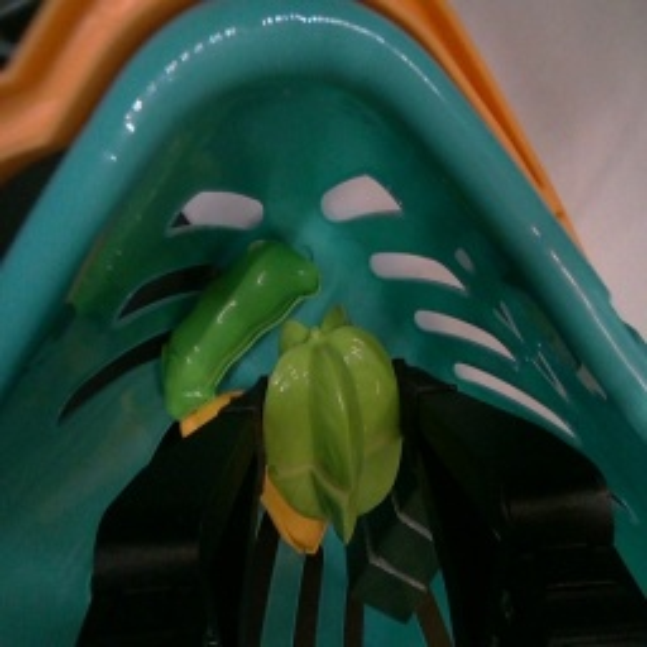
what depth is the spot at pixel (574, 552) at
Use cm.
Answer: It's about 7.2 cm away.
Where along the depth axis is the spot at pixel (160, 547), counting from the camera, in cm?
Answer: About 6.9 cm.
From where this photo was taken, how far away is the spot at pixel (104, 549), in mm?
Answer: Somewhere near 69 mm.
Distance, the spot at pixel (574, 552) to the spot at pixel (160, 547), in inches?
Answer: About 2.9 in apart.
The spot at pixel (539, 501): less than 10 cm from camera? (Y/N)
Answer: Y.
